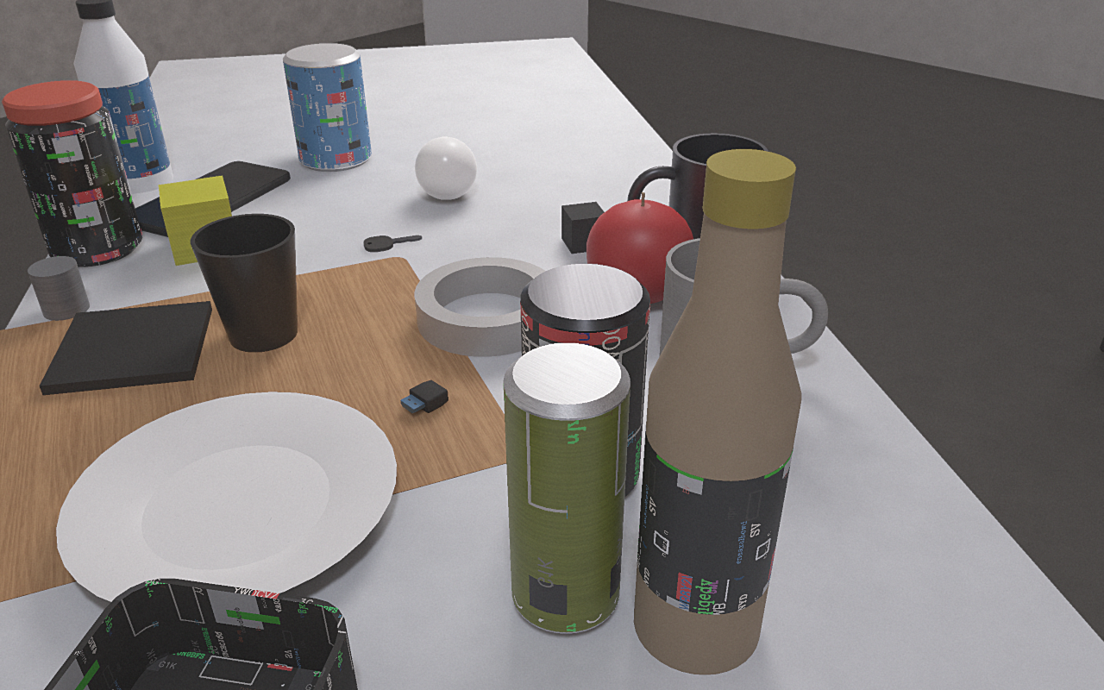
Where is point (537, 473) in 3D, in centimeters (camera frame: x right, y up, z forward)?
(-0.6, -5.3, 37.8)

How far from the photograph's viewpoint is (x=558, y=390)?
368mm

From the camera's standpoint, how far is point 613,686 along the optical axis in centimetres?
40.7

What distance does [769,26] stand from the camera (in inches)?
156.99

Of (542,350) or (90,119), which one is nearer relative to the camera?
(542,350)

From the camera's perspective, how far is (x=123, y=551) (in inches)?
18.26

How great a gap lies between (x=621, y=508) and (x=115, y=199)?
538 mm

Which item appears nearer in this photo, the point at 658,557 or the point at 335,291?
the point at 658,557

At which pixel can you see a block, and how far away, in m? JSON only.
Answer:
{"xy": [191, 211], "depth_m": 0.731}

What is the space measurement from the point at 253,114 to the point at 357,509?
72.9cm

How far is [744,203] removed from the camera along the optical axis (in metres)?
0.30

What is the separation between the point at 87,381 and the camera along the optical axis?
1.953ft

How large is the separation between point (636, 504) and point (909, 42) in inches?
142.04

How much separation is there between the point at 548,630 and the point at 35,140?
1.787 ft

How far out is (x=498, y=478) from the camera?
525mm

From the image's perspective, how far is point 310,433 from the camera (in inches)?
21.46

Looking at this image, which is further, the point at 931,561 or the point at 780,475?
the point at 931,561

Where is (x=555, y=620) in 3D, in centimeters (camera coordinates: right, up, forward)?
(0.2, -12.8, 42.2)

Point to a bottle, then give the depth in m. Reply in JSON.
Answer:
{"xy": [720, 430], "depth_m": 0.337}
